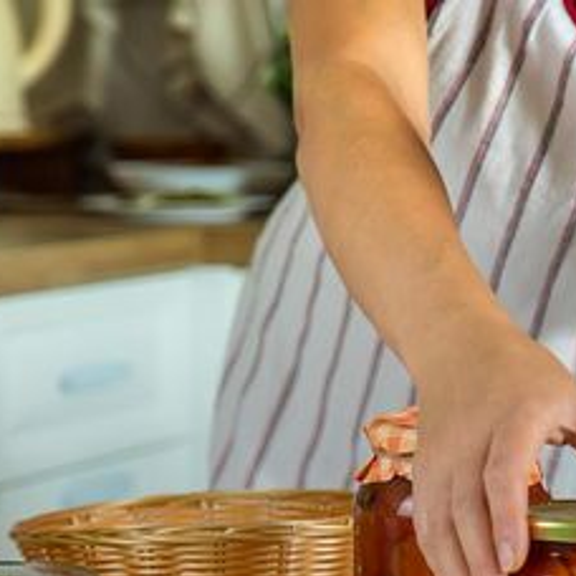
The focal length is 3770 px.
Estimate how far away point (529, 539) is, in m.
1.72
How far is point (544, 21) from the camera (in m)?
2.46
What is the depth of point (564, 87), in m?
2.47
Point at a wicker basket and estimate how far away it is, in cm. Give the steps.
Location: (213, 557)
Edges: (11, 534), (352, 569)
Span in pixels = sqrt((352 - 11)**2 + (569 - 534)**2) = 343 px
Actual span ~ 18.1 cm
Depth = focal length * actual span / span in pixels = 3770 * 18.1 / 343 = 198.9 cm
